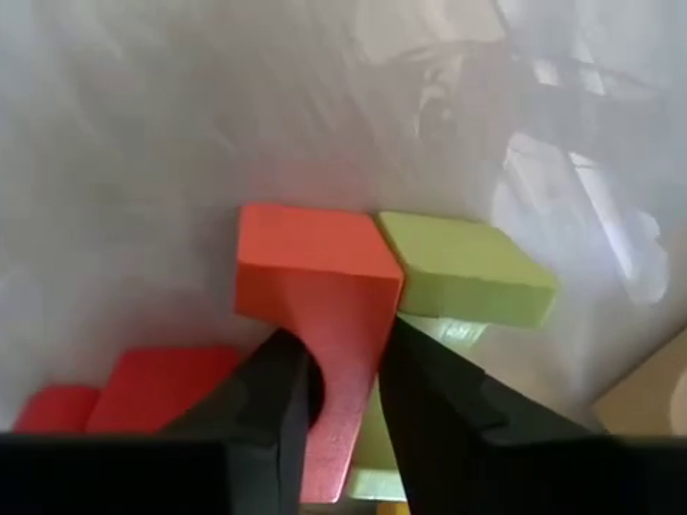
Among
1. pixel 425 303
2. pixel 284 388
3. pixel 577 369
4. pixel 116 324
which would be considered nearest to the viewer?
pixel 284 388

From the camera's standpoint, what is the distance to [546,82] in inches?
3.87

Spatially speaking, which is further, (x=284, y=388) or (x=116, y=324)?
(x=116, y=324)

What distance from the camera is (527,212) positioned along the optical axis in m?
0.111

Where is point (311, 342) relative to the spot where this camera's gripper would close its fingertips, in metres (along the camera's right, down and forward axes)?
(-0.007, -0.003, -0.022)

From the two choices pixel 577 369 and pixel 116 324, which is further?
pixel 577 369

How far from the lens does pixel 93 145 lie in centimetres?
9.0

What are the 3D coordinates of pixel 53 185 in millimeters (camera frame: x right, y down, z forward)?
(-60, -15, 92)

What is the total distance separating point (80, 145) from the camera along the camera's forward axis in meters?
0.089

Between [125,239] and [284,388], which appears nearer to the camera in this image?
[284,388]

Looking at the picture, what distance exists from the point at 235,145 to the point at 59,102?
3.5 cm

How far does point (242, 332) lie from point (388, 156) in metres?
0.055

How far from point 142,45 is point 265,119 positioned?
26 millimetres

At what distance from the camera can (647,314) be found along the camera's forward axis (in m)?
0.130

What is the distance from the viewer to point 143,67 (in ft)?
0.280

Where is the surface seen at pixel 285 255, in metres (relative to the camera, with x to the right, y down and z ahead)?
(-0.011, 0.000, 0.084)

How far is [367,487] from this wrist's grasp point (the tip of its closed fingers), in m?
0.038

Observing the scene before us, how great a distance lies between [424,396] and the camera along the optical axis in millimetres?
79

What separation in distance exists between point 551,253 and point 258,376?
8.1 centimetres

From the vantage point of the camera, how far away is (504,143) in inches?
4.05

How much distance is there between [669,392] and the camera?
0.134 metres

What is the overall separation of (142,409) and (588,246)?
11.0 cm

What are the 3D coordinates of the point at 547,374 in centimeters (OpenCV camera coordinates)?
(5.6, 3.3, 13.4)

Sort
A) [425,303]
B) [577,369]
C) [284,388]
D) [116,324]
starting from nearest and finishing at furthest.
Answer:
[284,388] → [425,303] → [116,324] → [577,369]

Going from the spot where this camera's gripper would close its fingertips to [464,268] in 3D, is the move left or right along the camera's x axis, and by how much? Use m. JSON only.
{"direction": "right", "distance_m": 0.021}

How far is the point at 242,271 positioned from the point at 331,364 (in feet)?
0.084

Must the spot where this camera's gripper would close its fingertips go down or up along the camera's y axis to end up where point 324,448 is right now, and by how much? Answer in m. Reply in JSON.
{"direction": "down", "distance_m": 0.022}
